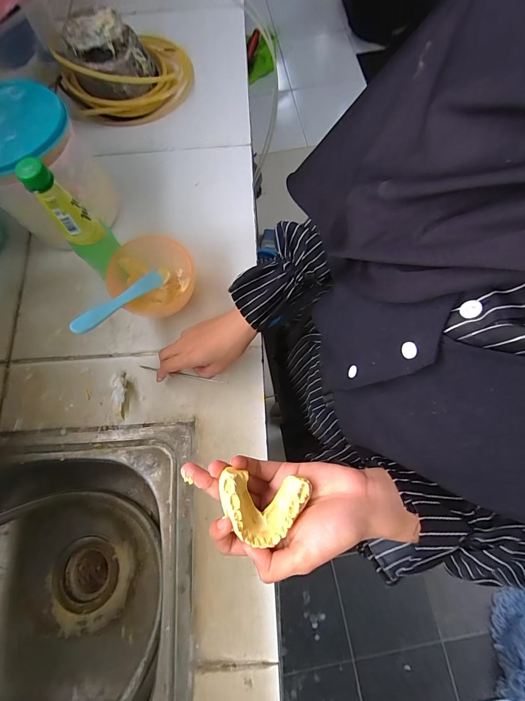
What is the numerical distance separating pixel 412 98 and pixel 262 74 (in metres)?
1.975

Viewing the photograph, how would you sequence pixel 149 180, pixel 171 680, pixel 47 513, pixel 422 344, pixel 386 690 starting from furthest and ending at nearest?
pixel 386 690 → pixel 149 180 → pixel 47 513 → pixel 171 680 → pixel 422 344

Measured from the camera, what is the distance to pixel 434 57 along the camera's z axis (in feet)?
0.658

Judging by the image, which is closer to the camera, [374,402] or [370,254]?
[370,254]

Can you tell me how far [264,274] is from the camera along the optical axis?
407mm

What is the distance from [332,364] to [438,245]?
7.07 inches

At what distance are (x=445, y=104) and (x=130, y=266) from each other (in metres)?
0.436

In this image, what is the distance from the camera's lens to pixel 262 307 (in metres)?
0.401

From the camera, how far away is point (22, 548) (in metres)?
0.516

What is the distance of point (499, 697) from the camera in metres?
0.991

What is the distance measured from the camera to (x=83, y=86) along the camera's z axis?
605 millimetres

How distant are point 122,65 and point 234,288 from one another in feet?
1.678

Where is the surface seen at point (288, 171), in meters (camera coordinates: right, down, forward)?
(0.127, -0.869, 1.611)

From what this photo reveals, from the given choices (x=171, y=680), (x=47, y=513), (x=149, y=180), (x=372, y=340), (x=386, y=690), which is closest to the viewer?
(x=372, y=340)

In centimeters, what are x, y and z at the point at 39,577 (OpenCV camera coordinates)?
(-35.1, 35.7, 52.4)

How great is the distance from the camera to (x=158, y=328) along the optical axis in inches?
20.47

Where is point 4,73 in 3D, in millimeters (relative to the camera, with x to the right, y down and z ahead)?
(-478, -513, 617)

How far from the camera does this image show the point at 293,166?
1591 mm

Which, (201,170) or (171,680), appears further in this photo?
(201,170)

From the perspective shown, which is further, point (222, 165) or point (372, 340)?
point (222, 165)

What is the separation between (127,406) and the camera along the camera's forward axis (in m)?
0.491

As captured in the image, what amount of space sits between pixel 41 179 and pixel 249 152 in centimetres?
39.6

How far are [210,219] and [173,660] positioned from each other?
0.694m
